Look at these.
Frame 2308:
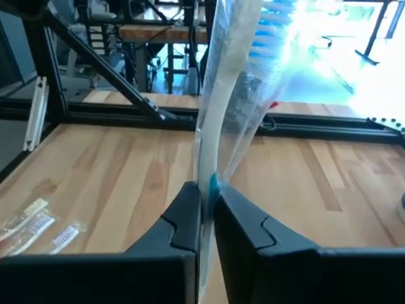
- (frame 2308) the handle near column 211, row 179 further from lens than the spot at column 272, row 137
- No.
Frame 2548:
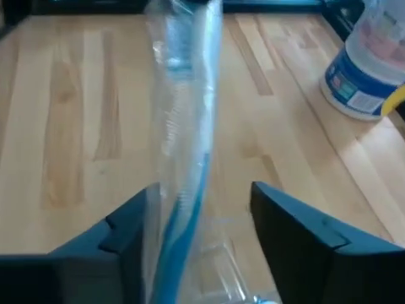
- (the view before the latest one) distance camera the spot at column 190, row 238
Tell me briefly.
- 6.4 cm.
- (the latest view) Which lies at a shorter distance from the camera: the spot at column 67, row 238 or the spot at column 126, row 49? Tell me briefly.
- Closer: the spot at column 67, row 238
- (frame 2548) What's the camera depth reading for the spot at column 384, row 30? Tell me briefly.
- Estimated at 30.5 cm.
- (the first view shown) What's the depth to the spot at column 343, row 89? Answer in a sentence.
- Its depth is about 279.3 cm.
